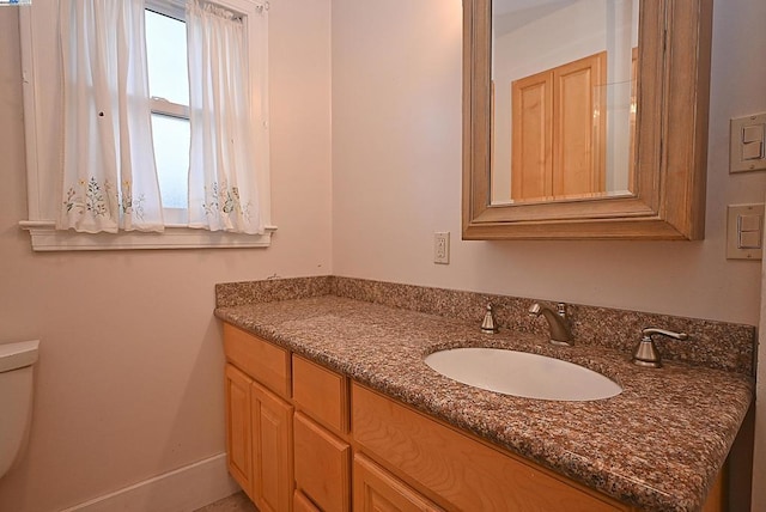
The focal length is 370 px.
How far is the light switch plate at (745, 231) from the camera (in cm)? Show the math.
Endpoints: (745, 203), (744, 259)
Real size ≈ 11.9 cm
Size in the image = √((745 − 744)² + (259 − 203)²) = 56 px
Distance = focal length × real size ÷ size in the image = 370 × 11.9 ÷ 56 = 78.6 cm
